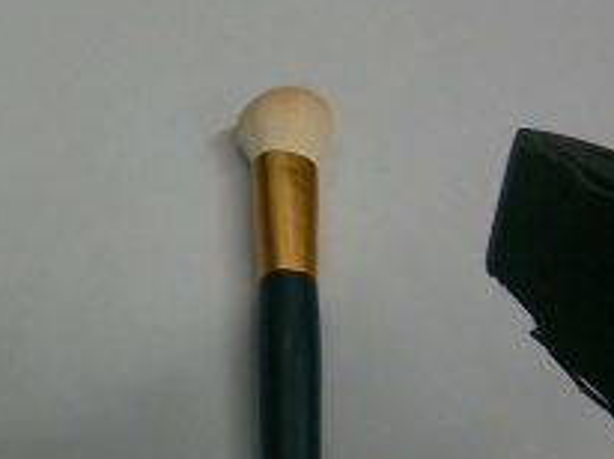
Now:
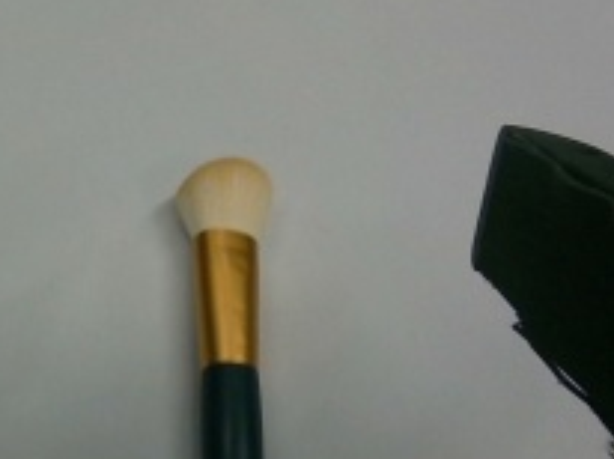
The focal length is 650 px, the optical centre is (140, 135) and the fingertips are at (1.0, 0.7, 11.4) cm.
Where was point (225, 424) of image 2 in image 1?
[284, 327]
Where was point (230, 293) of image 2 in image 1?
[291, 208]
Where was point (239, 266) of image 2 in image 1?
[300, 185]
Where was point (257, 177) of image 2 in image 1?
[319, 107]
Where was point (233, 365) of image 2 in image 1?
[294, 272]
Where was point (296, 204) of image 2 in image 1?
[352, 147]
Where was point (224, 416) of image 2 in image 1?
[284, 319]
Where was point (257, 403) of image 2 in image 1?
[316, 316]
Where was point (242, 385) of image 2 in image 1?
[303, 292]
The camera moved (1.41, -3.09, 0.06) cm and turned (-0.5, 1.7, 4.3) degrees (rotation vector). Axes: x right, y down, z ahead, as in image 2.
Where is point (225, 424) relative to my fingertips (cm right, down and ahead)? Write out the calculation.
Match in image 1: (284, 327)
Lens distortion: small
Corrected for the turn = (284, 327) rotated by (0.5, -1.7, -4.3) degrees = (277, 309)
Disparity in y = 309 - 424 = -115 px
Pixels from centre = 309 - 135 = 174 px
Depth = (focal length * move down - pixels from centre * move ahead) / disparity = (650 * (-3.09) - 174 * 0.06) / (-115) = (-2008.5 - 10.44) / (-115) = -2018.94 / (-115) = 17.6 cm
Right of the camera = (x - centre x) * depth / focal length = (225 - 140) * 17.6 / 650 = 2.3 cm
Down from the camera = (y - centre y) * depth / focal length = (424 - 135) * 17.6 / 650 = 7.8 cm
From the fingertips = (right, down, depth) - fingertips = (2.3, 7.8, 17.6) - (1.0, 0.7, 11.4) = (1.3, 7.1, 6.2) cm
Between the fingers? no
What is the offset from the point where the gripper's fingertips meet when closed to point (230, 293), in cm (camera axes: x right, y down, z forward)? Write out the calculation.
Match in image 1: (291, 208)
Lens distortion: small
Corrected for the turn = (291, 208) rotated by (0.5, -1.7, -4.3) degrees = (275, 191)
Disparity in y = 191 - 293 = -102 px
Pixels from centre = 191 - 135 = 56 px
Depth = (focal length * move down - pixels from centre * move ahead) / disparity = (650 * (-3.09) - 56 * 0.06) / (-102) = (-2008.5 - 3.36) / (-102) = -2011.86 / (-102) = 19.7 cm
Right of the camera = (x - centre x) * depth / focal length = (230 - 140) * 19.7 / 650 = 2.7 cm
Down from the camera = (y - centre y) * depth / focal length = (293 - 135) * 19.7 / 650 = 4.8 cm
From the fingertips = (right, down, depth) - fingertips = (2.7, 4.8, 19.7) - (1.0, 0.7, 11.4) = (1.7, 4.1, 8.3) cm
Between the fingers? no
